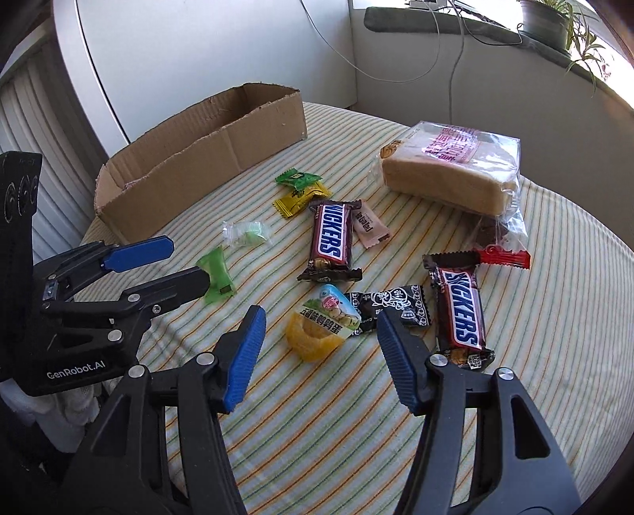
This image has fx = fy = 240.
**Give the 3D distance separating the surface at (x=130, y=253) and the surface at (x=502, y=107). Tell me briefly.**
Close to 677 millimeters.

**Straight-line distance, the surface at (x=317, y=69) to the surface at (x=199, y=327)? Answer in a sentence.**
It's about 599 millimeters.

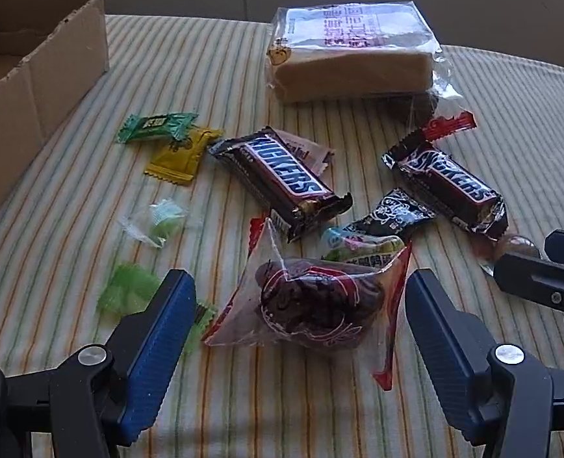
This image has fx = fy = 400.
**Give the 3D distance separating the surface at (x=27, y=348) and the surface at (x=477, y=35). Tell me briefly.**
Close to 838 millimeters.

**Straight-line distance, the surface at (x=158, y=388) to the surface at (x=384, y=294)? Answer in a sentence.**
It's about 84 millimeters.

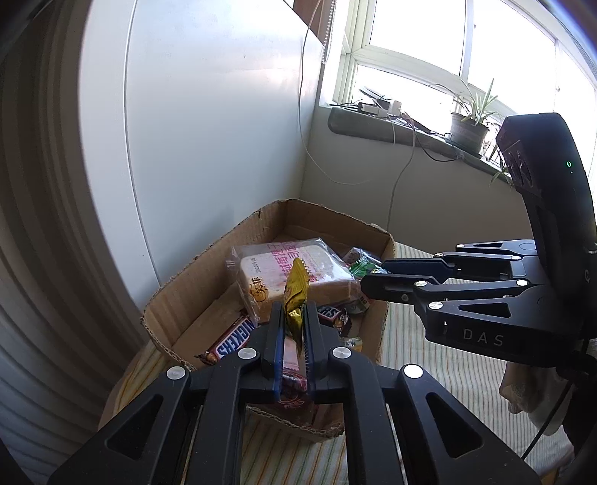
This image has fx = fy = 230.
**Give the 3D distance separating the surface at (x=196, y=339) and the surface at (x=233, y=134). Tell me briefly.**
Close to 236 millimeters.

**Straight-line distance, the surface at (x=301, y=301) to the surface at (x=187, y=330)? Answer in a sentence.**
It's about 148 millimeters.

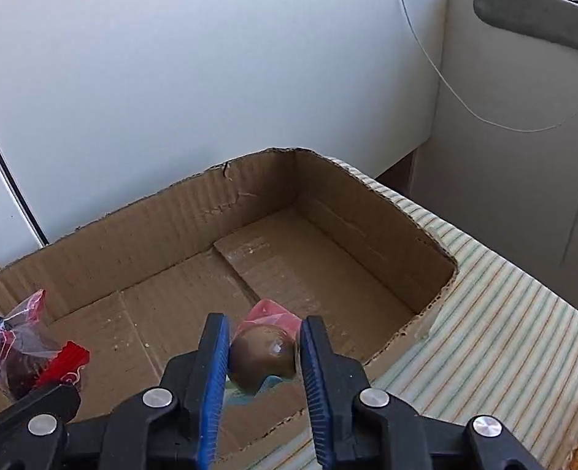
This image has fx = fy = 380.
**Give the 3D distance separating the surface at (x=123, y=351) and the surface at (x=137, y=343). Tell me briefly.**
Close to 11 millimeters.

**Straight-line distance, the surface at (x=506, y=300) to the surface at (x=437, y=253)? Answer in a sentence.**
It's about 94 millimeters.

